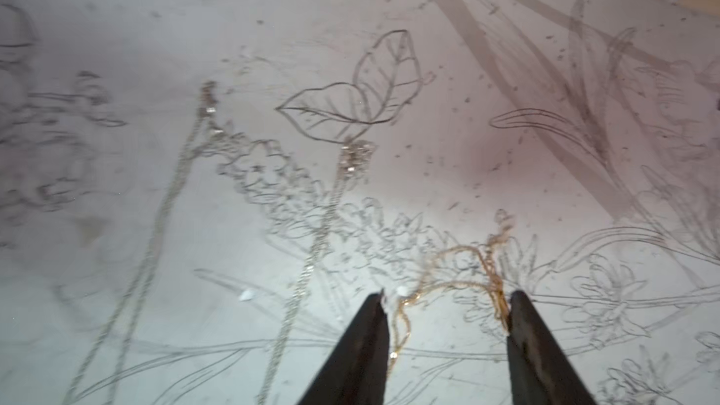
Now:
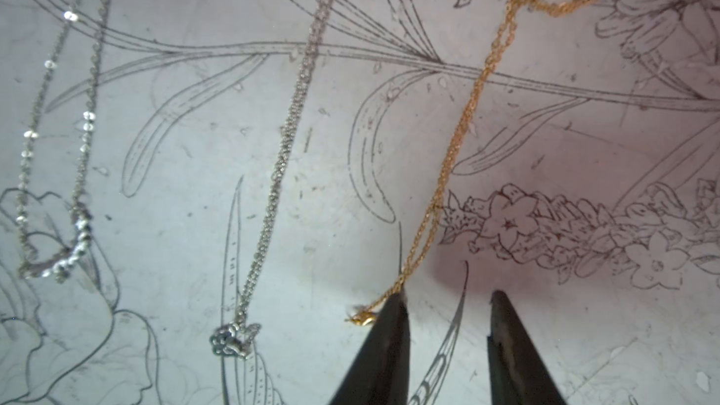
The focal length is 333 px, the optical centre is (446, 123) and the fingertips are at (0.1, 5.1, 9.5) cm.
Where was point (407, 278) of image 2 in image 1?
out of view
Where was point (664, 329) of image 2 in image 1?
out of view
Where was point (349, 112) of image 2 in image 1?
[305, 381]
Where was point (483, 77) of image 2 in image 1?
[396, 351]
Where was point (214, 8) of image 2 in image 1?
[213, 322]
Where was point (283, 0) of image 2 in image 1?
[261, 314]
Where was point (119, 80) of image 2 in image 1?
[135, 374]
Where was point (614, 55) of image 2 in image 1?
[477, 331]
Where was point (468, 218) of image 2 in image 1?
out of view
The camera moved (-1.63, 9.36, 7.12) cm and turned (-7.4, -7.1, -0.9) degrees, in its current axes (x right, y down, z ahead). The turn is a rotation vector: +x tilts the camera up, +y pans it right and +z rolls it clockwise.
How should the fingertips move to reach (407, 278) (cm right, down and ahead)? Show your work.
Match in image 1: out of view, so can't triangulate
Estimated depth ≈ 11.4 cm
Right of the camera ≈ -1.3 cm
Down from the camera ≈ 4.9 cm
Offset = (right, down, depth) − fingertips = (-1.3, 4.9, 11.4) − (0.1, 5.1, 9.5) = (-1.4, -0.2, 1.9) cm
Between the fingers? no
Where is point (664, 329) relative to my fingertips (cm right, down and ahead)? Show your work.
Match in image 1: out of view, so can't triangulate
Estimated depth ≈ 11.6 cm
Right of the camera ≈ 7.6 cm
Down from the camera ≈ 6.7 cm
Offset = (right, down, depth) − fingertips = (7.6, 6.7, 11.6) − (0.1, 5.1, 9.5) = (7.5, 1.6, 2.1) cm
Between the fingers? no
